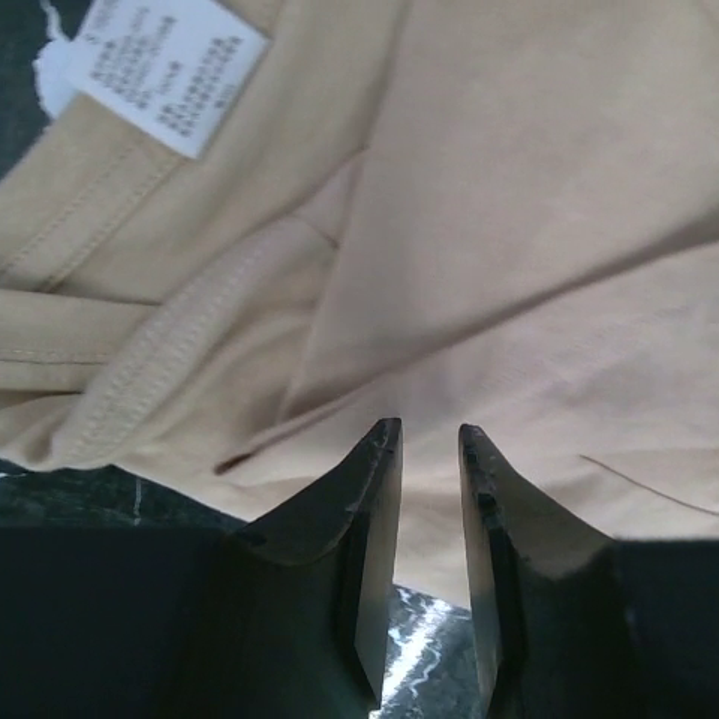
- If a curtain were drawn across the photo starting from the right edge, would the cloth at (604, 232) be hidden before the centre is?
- yes
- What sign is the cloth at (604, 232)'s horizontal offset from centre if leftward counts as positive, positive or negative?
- negative
